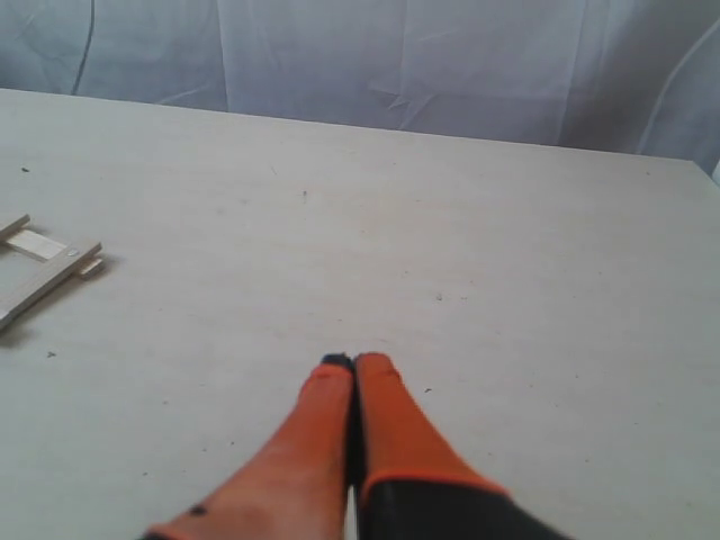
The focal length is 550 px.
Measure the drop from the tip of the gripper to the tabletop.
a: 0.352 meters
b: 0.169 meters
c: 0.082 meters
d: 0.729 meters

b

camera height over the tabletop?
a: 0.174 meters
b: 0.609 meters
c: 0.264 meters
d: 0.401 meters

c

